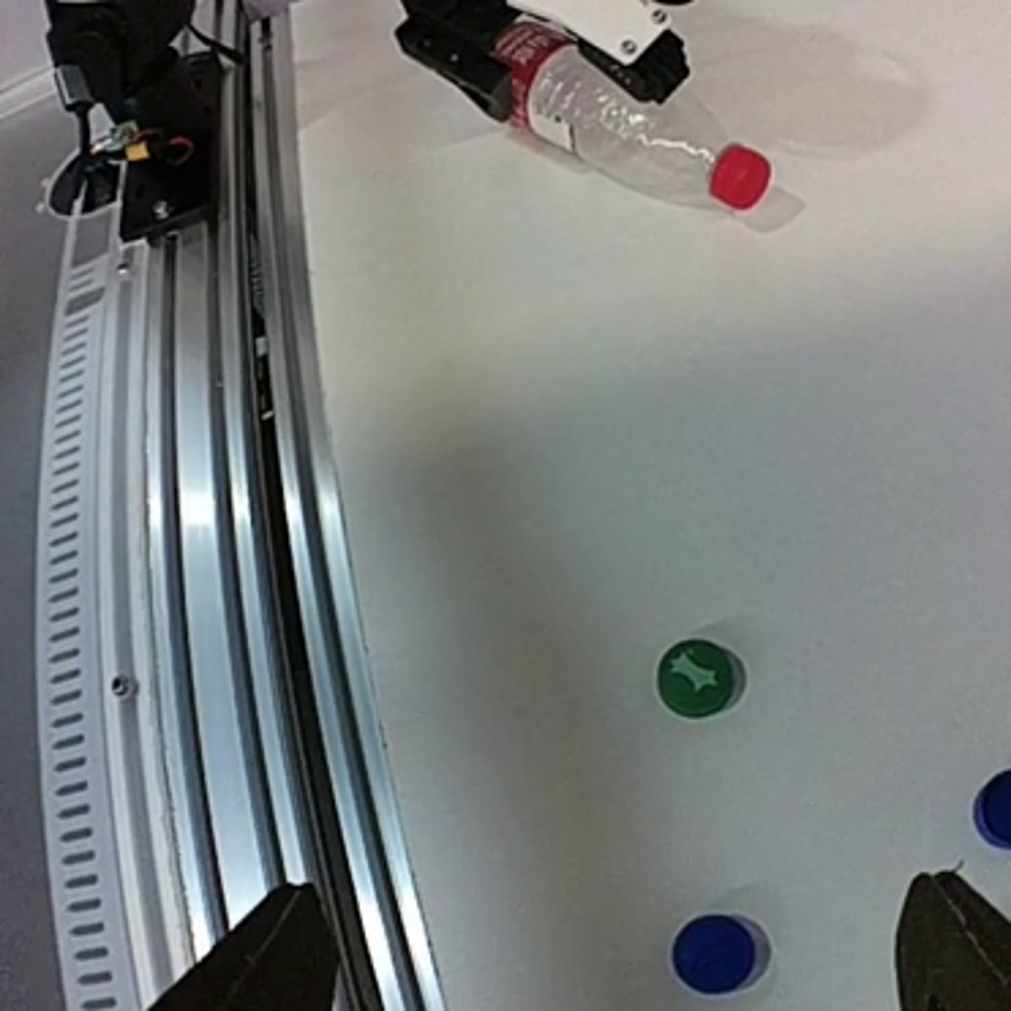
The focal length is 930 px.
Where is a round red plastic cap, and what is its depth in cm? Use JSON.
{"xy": [742, 175], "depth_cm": 46.8}
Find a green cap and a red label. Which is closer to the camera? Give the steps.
Green cap: pixel (698, 671), depth ≈ 34.9 cm
Red label: pixel (530, 44), depth ≈ 44.1 cm
Depths: 34.9 < 44.1
Closer: green cap
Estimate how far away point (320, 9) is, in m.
0.665
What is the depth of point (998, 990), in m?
0.067
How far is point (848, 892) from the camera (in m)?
0.310
